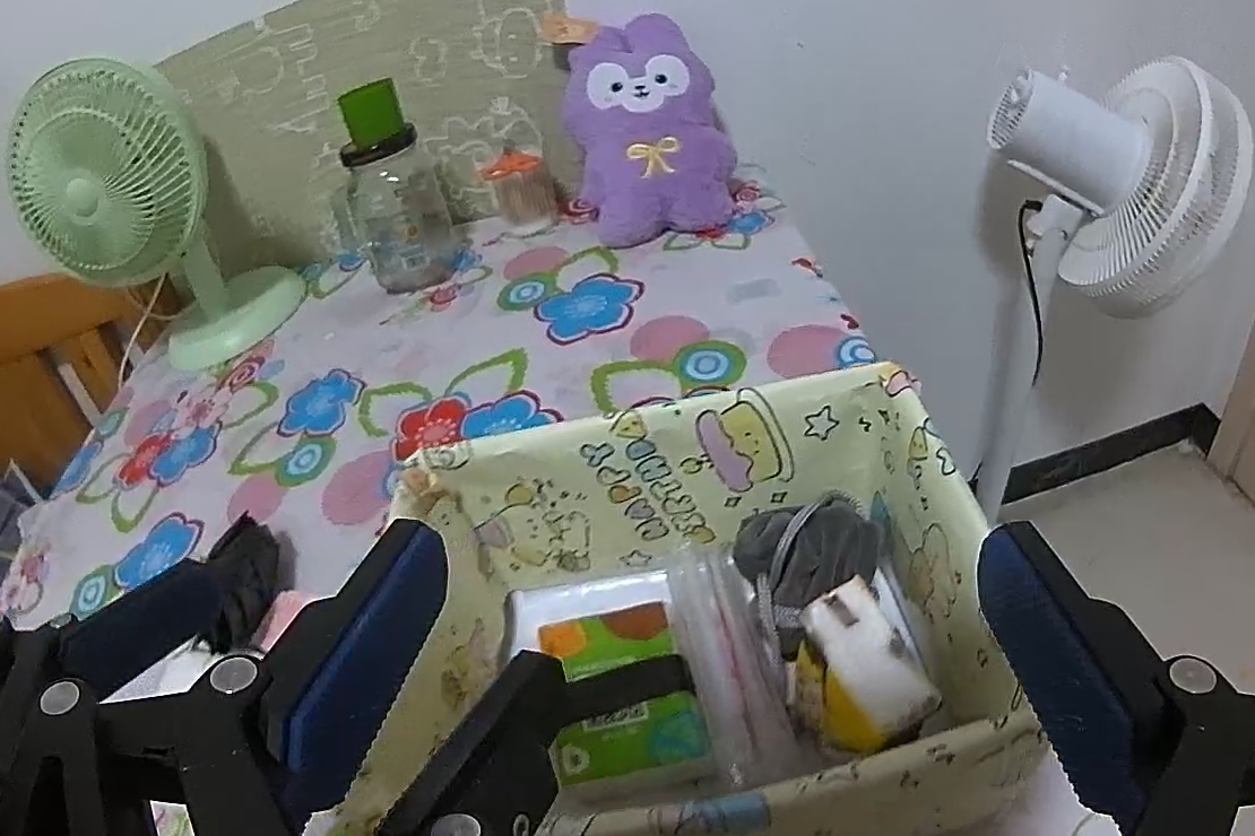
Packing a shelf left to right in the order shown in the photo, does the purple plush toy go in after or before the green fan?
after

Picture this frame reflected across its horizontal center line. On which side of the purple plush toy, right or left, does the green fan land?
left

